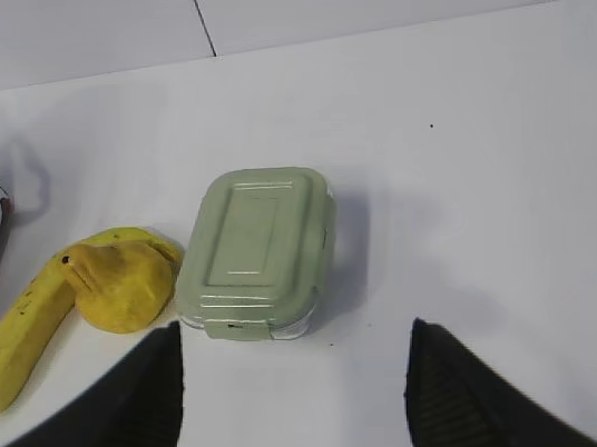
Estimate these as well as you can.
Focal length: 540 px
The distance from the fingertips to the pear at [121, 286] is 0.309 m.
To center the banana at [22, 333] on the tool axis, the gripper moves 0.203 m left and 0.163 m down.
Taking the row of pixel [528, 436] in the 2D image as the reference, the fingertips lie above it.
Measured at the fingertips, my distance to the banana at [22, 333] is 0.371 m.
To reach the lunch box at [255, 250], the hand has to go left.
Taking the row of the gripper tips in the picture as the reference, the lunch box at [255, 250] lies above it.
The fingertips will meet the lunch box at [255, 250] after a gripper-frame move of 0.022 m left, 0.090 m down and 0.253 m forward.
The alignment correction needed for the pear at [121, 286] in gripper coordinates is 0.121 m left and 0.120 m down.
